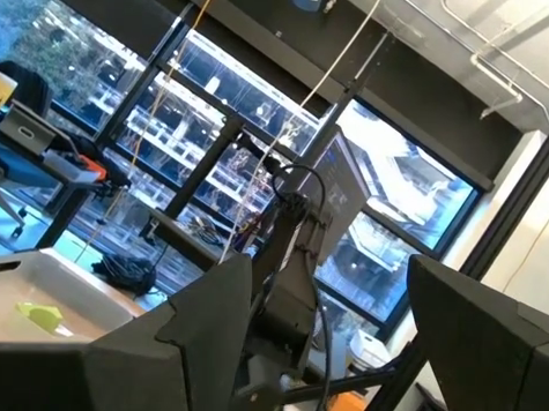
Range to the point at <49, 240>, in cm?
around 226 cm
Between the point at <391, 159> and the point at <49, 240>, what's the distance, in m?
around 2.92 m
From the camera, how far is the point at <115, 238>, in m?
around 3.35 m
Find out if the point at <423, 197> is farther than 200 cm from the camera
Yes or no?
yes
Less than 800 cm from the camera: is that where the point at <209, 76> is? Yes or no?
yes
